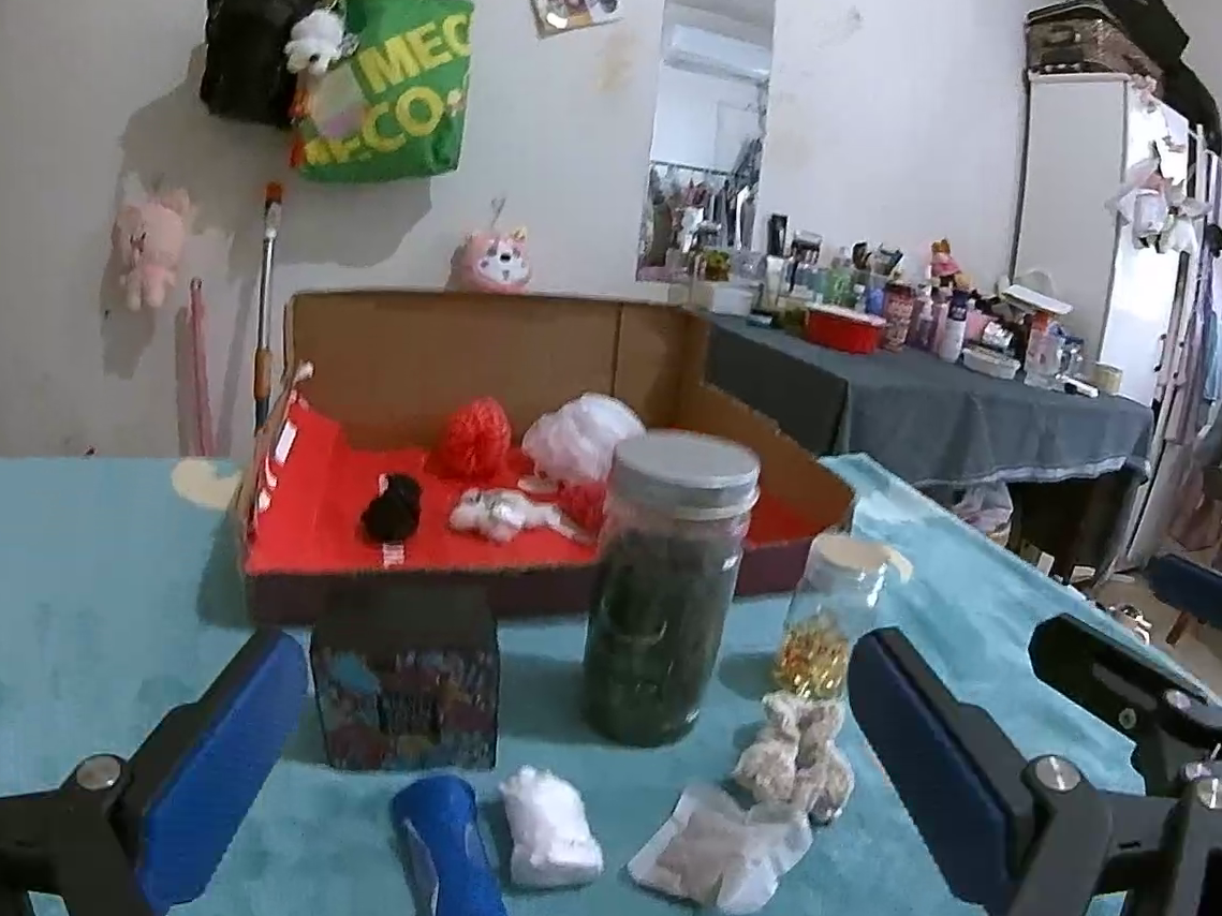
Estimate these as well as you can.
Between the blue roll and the white pouf at [578, 436], the object deeper in the scene is the white pouf.
Of the white cotton wad and the red pouf at [473, 436], the one sitting further away is the red pouf.
Weighing the cluttered side table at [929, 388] against the cream scrunchie for camera distance, the nearer is the cream scrunchie.
